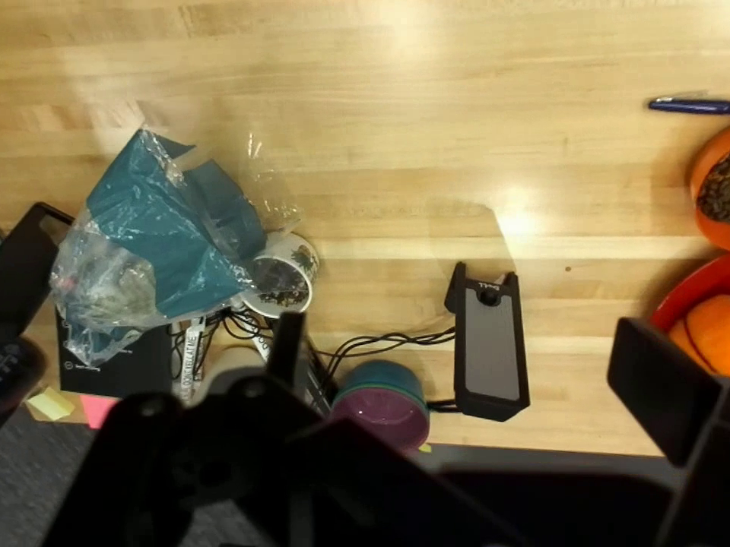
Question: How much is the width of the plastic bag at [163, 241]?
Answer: roughly 14 cm

